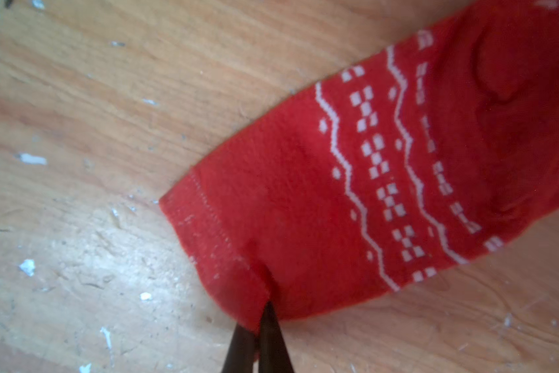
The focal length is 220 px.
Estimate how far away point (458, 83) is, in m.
0.081
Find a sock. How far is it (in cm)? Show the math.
Location: (403, 167)
Edges: (350, 67), (452, 266)
Size in pixels = sqrt((452 - 350)^2 + (266 - 67)^2) = 224 px
Physical size: about 8.7 cm
Depth = focal length * physical size / size in pixels = 220 * 8.7 / 224 = 8.5 cm
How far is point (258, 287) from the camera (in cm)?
9.3
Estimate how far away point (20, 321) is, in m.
0.099
